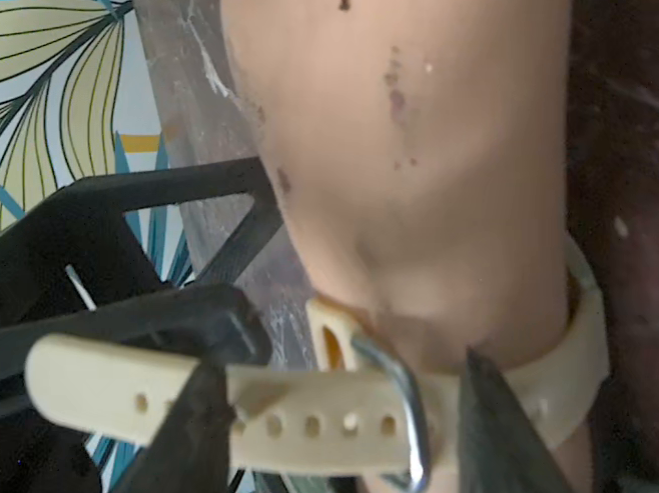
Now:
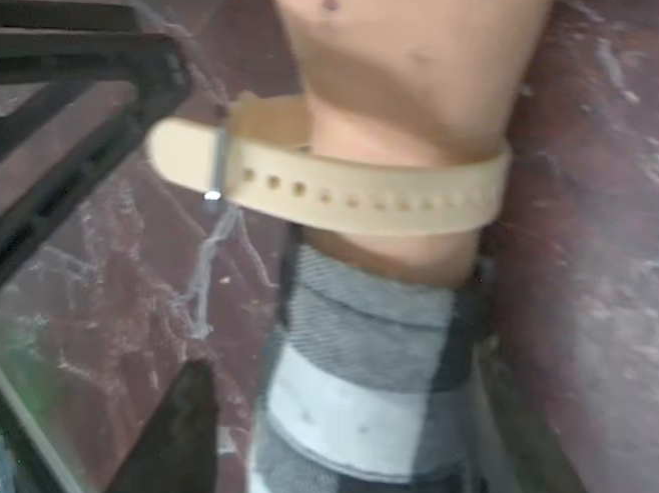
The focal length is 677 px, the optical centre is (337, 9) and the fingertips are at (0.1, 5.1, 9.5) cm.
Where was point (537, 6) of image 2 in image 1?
[541, 137]
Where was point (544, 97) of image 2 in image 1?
[646, 238]
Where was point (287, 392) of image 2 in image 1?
out of view
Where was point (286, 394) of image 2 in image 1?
out of view
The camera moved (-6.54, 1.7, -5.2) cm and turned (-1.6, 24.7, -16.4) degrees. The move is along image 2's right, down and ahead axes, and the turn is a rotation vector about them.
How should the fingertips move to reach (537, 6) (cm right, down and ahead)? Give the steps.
Same point in image 1: (541, 137)
Lens distortion: small
With the camera's turn undone = (541, 137) rotated by (1.6, -24.7, 16.4) degrees = (206, 124)
Shift in x = 206 - 537 = -331 px
Pixels from centre = 206 - 337 = -131 px
Depth = (focal length * move right - pixels from centre * move ahead) / shift = (677 * (-6.54) - (-131) * (-5.2)) / (-331) = (-4427.58 - 681.2) / (-331) = -5108.78 / (-331) = 15.4 cm
Right of the camera = (x - centre x) * depth / focal length = (537 - 337) * 15.4 / 677 = 4.5 cm
Down from the camera = (y - centre y) * depth / focal length = (6 - 9) * 15.4 / 677 = -0.1 cm
From the fingertips = (right, down, depth) - fingertips = (4.5, -0.1, 15.4) - (0.1, 5.1, 9.5) = (4.4, -5.2, 5.9) cm
If I closed now, would that point be between the fingertips? no
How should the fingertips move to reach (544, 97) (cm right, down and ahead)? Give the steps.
Same point in image 1: (646, 238)
Lens distortion: small
With the camera's turn undone = (646, 238) rotated by (1.6, -24.7, 16.4) degrees = (271, 233)
Shift in x = 271 - 544 = -273 px
Pixels from centre = 271 - 337 = -66 px
Depth = (focal length * move right - pixels from centre * move ahead) / shift = (677 * (-6.54) - (-66) * (-5.2)) / (-273) = (-4427.58 - 343.2) / (-273) = -4770.78 / (-273) = 17.5 cm
Right of the camera ≈ 5.3 cm
Down from the camera ≈ 2.1 cm
From the fingertips = (right, down, depth) - fingertips = (5.3, 2.1, 17.5) - (0.1, 5.1, 9.5) = (5.2, -3.0, 8.0) cm
If I closed now, would that point be between the fingertips? no
